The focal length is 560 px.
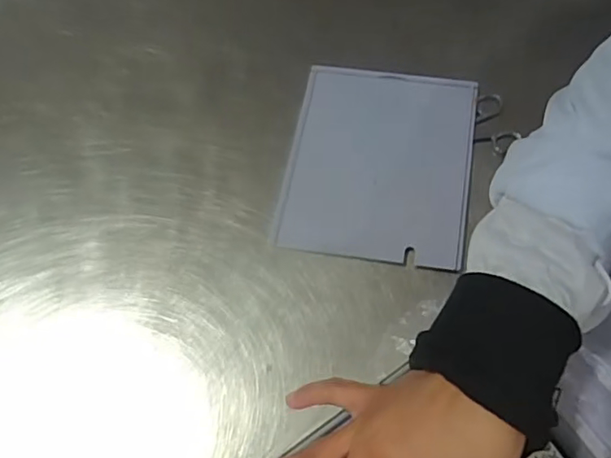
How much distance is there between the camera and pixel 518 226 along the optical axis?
288 millimetres

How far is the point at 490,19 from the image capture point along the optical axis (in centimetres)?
71.5

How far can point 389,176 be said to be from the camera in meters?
0.52

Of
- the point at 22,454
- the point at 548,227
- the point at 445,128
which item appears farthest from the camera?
the point at 445,128

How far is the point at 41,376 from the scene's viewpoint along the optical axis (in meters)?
0.48

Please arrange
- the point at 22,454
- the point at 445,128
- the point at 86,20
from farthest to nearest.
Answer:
1. the point at 86,20
2. the point at 445,128
3. the point at 22,454

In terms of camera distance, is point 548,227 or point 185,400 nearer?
point 548,227

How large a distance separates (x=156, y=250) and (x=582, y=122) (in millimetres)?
368

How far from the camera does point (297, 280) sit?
489 mm

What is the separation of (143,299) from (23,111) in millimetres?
232

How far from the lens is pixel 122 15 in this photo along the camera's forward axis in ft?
2.04

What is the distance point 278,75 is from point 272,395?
310 mm

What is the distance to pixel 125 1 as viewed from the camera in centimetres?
62.8

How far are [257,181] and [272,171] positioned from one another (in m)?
0.02

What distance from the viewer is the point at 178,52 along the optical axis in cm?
59.8

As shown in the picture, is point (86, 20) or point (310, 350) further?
point (86, 20)

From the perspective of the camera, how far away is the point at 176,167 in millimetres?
545

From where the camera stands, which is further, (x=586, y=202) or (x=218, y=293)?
(x=218, y=293)

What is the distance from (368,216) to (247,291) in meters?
0.12

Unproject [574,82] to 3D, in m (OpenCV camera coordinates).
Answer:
(0.163, -0.089, 0.323)

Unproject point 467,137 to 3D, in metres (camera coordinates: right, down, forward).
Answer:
(0.155, -0.088, 0.523)

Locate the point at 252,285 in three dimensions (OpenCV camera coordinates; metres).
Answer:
(-0.044, 0.049, 0.493)

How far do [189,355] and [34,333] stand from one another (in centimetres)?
12.7
